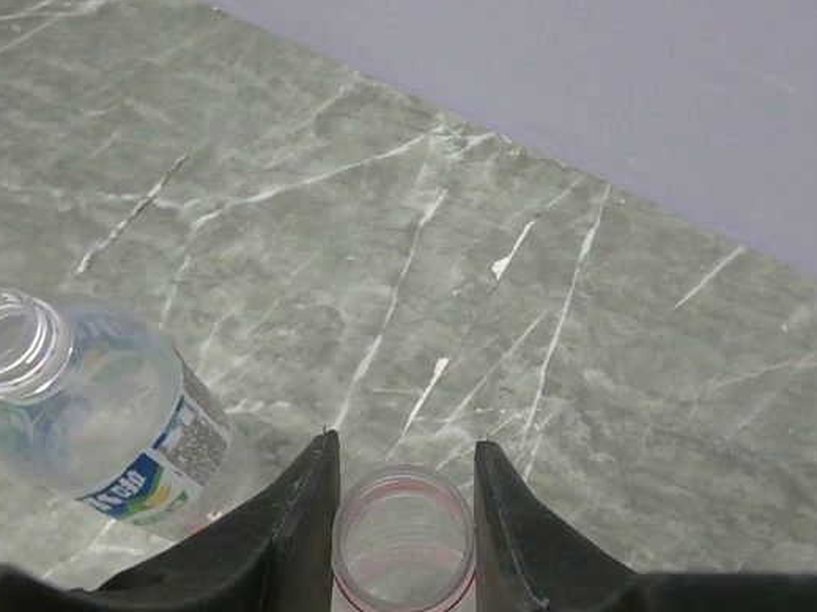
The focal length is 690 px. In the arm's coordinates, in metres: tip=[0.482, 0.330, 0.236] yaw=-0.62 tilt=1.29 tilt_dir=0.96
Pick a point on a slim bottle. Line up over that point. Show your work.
Slim bottle: pixel (96, 416)
Where the gripper would land: (434, 580)
Error right in the picture ≈ -0.104 m
Error up in the picture ≈ 0.031 m
Picture right, in the arm's axes = (cos(yaw), sin(yaw)) = (cos(-0.62), sin(-0.62)) = (0.814, -0.581)
Picture up, in the arm's axes = (-sin(yaw), cos(yaw)) = (0.581, 0.814)
Move = error right · picture right + error up · picture up = -0.104 · (0.814, -0.581) + 0.031 · (0.581, 0.814) = (-0.067, 0.086) m
Target = tip + move = (0.482, 0.330) + (-0.067, 0.086) = (0.415, 0.416) m
Length of the move = √((-0.067)² + 0.086²) = 0.109 m
Already lined up (within 0.02 m)? 0.109 ≥ 0.02, so no
